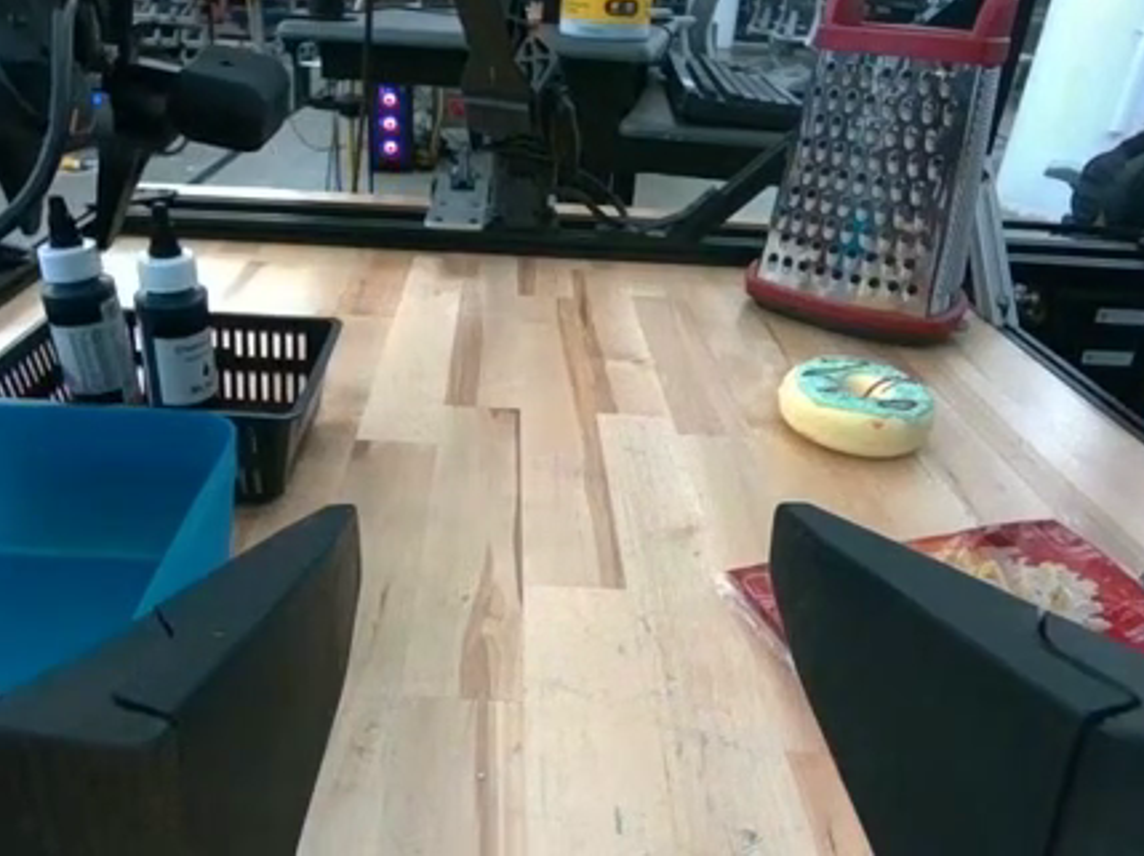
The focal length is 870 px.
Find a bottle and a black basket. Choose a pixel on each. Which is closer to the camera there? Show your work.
Bottle: pixel (78, 294), depth ≈ 40.8 cm
Black basket: pixel (268, 348), depth ≈ 46.5 cm
Depths: 40.8 < 46.5
Closer: bottle
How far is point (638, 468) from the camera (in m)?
0.446
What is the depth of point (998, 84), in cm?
55.9
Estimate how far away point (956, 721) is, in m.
0.072
